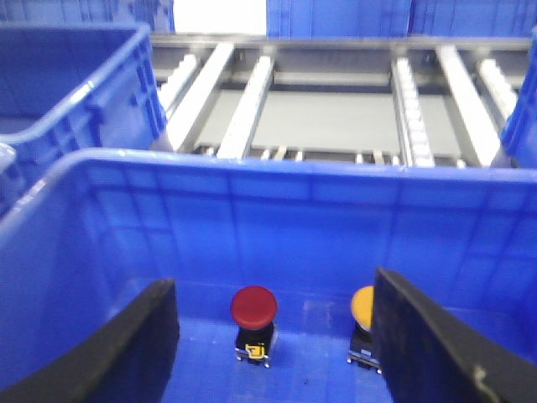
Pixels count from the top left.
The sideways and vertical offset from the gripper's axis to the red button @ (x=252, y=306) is 1 inch left and 5 inches down.
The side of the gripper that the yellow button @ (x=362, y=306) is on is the right.
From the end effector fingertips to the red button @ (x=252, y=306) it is 9 inches.
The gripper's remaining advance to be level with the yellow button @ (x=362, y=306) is 7 inches.
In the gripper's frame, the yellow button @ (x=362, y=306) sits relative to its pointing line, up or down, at 5 inches down.
